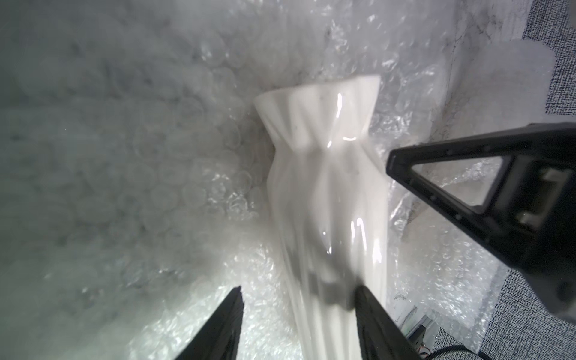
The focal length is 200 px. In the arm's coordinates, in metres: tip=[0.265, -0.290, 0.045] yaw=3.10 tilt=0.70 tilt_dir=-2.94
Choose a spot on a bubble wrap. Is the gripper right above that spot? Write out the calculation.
Bubble wrap: at (136, 151)
Spot straight below the gripper: (258, 260)
Offset right in the image ≈ -0.046 m
Offset up in the image ≈ 0.065 m
Image right, in the arm's axes = (cos(yaw), sin(yaw)) = (cos(3.10), sin(3.10)) = (-0.999, 0.042)
Image up, in the arm's axes = (-sin(yaw), cos(yaw)) = (-0.042, -0.999)
Move = offset right * image right + offset up * image up = -0.046 * (-0.999, 0.042) + 0.065 * (-0.042, -0.999) = (0.043, -0.067) m
Target = tip + move = (0.265, -0.290) + (0.043, -0.067) = (0.308, -0.357) m
Distance to move = sqrt(0.043^2 + (-0.067)^2) = 0.080 m
Lined up (within 0.02 m)? 0.080 >= 0.02, so no
